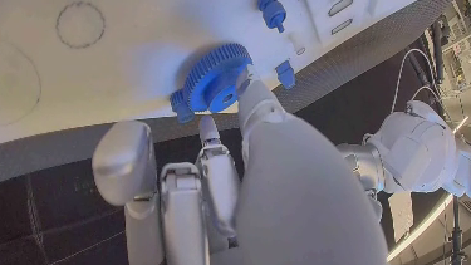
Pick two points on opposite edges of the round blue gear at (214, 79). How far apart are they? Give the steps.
Real size ~ 5.2 cm
Edge pixels: (202, 111), (229, 44)
Apparent size = sqrt((229 - 202)**2 + (111 - 44)**2) = 72 px
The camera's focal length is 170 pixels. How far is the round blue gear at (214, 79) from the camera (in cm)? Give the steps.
Distance = focal length * real size / apparent size = 170 * 5.2 / 72 = 12.3 cm
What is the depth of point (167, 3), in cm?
6.3
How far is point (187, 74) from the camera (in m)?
0.126
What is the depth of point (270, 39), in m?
0.138
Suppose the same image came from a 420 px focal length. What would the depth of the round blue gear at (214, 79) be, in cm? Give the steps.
Distance = focal length * real size / apparent size = 420 * 5.2 / 72 = 30.3 cm
